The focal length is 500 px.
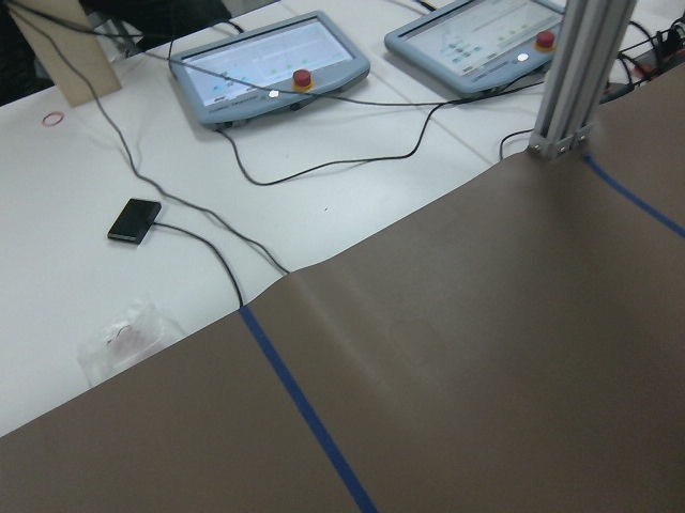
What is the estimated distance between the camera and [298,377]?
16.93 inches

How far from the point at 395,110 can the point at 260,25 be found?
349mm

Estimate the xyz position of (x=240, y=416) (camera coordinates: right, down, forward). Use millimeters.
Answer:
(-85, 131, 413)

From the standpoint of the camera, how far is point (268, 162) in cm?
71.8

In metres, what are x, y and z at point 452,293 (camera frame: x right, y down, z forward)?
(0.104, 0.033, 0.471)

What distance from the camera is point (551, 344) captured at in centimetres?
43.3

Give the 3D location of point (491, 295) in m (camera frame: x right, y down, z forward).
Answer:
(0.140, 0.035, 0.467)

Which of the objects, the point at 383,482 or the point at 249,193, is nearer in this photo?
the point at 383,482

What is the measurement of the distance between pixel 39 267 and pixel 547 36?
84.2cm

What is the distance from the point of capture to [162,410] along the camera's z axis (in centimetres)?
42.0

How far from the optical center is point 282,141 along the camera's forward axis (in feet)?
2.443

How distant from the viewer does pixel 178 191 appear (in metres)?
0.693

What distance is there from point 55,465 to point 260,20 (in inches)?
32.77

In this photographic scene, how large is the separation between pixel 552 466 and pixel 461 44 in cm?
71.5

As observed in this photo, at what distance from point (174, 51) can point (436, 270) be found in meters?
0.684

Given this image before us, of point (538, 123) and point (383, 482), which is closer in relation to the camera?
point (383, 482)

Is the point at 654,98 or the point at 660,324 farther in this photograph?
the point at 654,98

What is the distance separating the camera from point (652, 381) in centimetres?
40.7

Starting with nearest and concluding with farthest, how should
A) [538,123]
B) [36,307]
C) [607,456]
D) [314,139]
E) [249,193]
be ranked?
[607,456] → [538,123] → [36,307] → [249,193] → [314,139]

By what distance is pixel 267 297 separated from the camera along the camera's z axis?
48.3 cm

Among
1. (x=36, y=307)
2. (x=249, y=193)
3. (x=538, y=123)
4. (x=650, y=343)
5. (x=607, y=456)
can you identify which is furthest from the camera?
(x=249, y=193)

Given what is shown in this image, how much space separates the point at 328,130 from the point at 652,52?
52.8 centimetres

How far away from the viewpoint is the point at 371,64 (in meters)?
0.845
